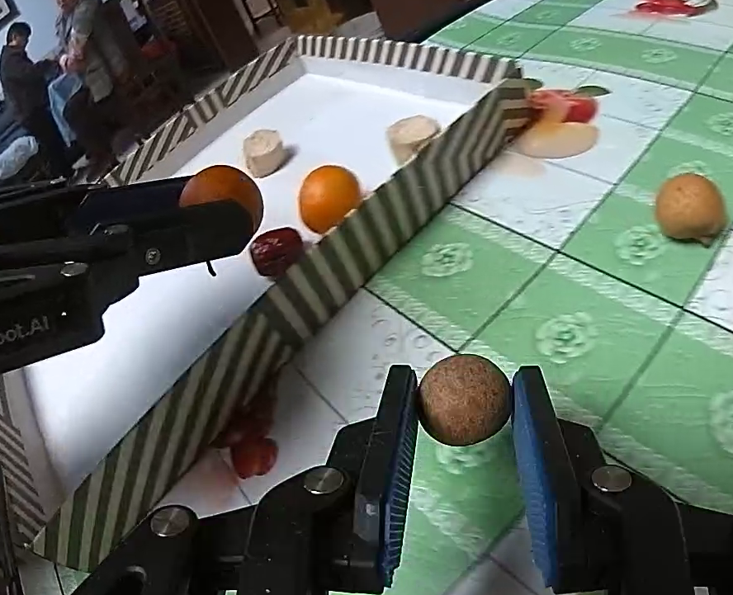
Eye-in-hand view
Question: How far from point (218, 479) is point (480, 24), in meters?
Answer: 0.392 m

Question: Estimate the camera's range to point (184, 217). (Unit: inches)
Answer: 6.1 in

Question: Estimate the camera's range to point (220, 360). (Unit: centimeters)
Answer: 18.8 cm

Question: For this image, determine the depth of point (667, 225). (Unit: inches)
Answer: 6.5 in

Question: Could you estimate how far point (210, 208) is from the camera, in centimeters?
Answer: 16.2 cm

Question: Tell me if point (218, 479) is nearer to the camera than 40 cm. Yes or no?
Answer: Yes

